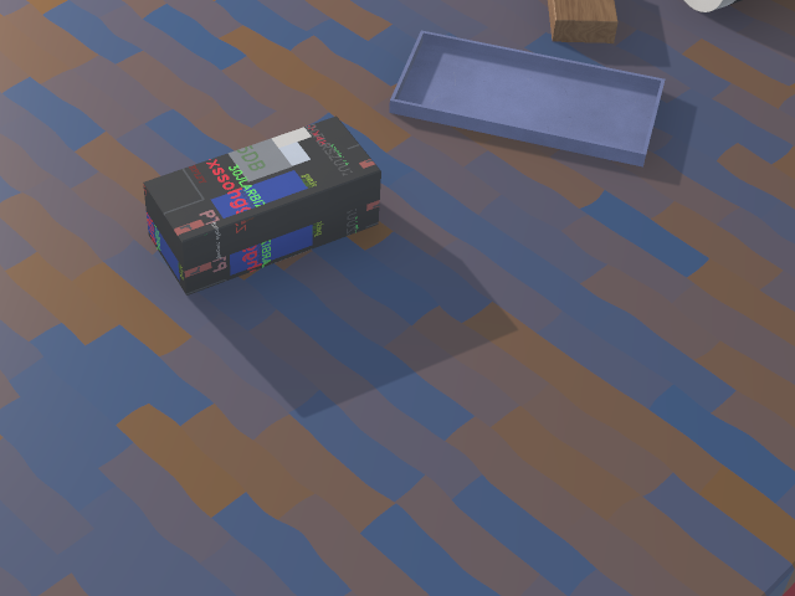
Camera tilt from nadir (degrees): 42
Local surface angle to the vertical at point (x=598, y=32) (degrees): 0
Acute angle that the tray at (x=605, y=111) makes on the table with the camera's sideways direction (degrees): 16
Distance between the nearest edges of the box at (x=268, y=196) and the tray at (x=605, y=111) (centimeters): 6.5
